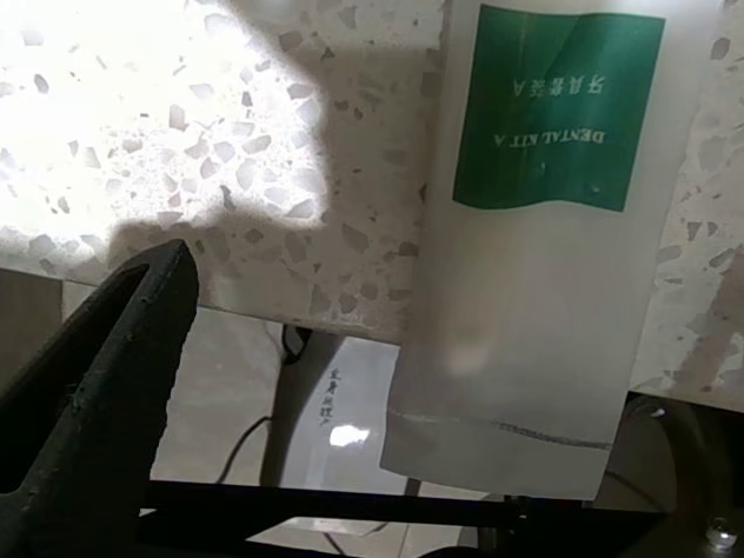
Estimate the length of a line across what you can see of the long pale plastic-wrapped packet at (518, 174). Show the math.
Real size ≈ 3.9 cm
Edges: (433, 161), (670, 198)
Size in the image = √((670 − 433)² + (198 − 161)²) = 240 px
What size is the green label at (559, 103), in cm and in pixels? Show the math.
Real size ≈ 2.7 cm
Edges: (545, 201), (572, 15)
Size in the image = √((572 − 545)² + (201 − 15)²) = 188 px
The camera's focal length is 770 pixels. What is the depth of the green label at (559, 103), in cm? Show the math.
Distance from the camera = focal length × real size ÷ size in the image = 770 × 2.7 ÷ 188 = 11.1 cm
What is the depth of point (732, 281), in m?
0.134
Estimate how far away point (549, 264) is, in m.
0.126
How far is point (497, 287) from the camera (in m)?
0.127
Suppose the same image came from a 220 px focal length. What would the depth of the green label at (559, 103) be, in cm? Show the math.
Distance from the camera = focal length × real size ÷ size in the image = 220 × 2.7 ÷ 188 = 3.2 cm
